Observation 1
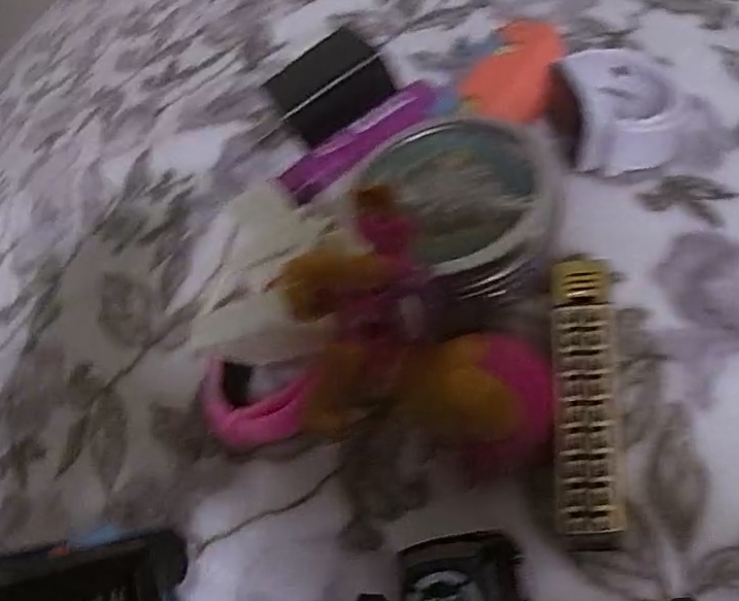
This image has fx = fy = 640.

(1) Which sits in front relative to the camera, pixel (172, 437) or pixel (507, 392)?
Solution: pixel (507, 392)
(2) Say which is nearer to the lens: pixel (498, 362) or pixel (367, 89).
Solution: pixel (498, 362)
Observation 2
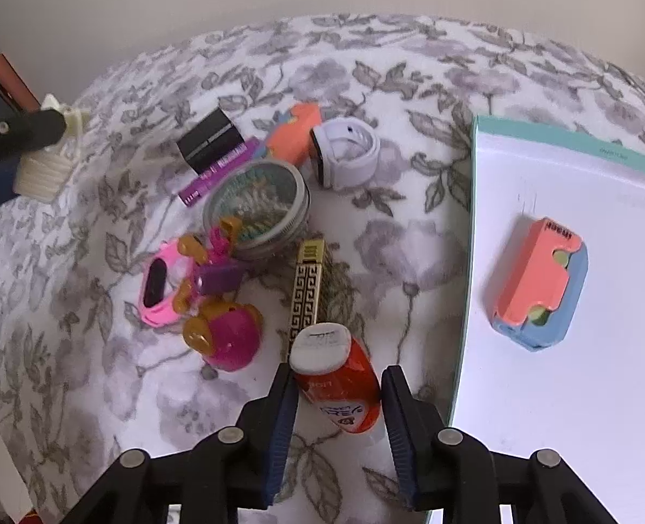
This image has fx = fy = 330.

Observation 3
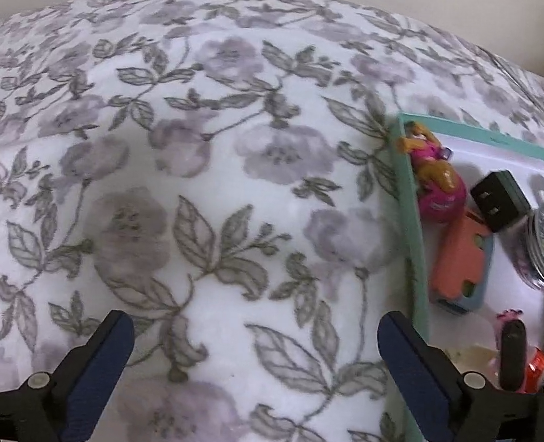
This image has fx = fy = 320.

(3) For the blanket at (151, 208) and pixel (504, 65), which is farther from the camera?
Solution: pixel (504, 65)
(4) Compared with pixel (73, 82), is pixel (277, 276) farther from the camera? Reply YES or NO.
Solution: NO
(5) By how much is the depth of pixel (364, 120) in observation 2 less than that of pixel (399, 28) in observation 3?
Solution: 80 mm
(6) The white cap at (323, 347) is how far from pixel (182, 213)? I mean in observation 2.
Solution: 203 mm
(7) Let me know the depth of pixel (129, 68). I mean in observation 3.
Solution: 281 mm
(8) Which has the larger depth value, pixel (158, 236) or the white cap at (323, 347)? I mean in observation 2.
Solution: pixel (158, 236)
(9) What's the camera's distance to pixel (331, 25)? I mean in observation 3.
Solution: 322 mm
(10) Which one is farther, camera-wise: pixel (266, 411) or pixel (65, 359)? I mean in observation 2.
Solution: pixel (65, 359)
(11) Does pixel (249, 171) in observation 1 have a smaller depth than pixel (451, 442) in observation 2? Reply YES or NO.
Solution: NO
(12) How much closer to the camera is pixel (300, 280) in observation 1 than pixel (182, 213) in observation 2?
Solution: 100 mm
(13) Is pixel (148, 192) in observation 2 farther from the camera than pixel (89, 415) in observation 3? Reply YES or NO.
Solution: YES
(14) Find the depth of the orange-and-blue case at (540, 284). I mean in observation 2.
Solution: 142 mm
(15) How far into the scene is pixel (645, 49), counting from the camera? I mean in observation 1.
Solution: 247 mm
